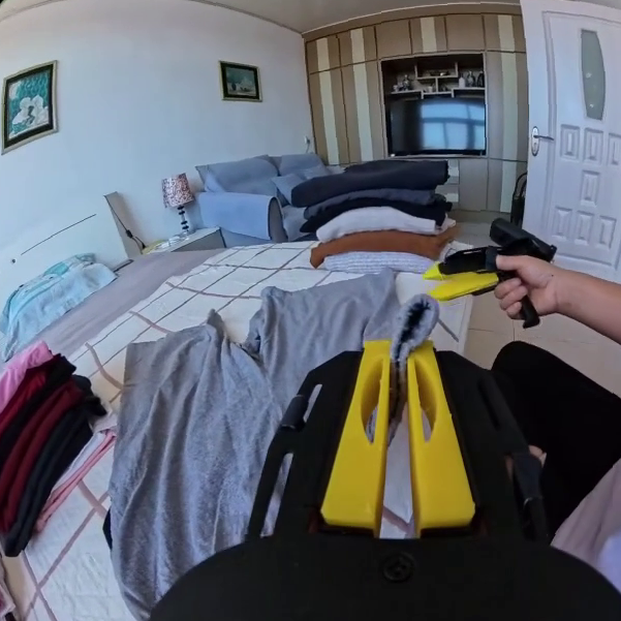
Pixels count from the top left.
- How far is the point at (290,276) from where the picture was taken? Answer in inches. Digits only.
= 36.4
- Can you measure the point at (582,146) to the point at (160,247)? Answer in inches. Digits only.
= 130.9
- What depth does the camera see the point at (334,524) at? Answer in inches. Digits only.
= 2.2
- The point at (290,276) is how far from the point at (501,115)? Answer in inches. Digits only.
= 146.7
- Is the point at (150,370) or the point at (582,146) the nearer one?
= point at (150,370)
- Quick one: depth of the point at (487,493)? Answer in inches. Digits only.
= 2.0
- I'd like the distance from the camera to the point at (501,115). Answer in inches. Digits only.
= 103.8
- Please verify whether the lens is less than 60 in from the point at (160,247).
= No
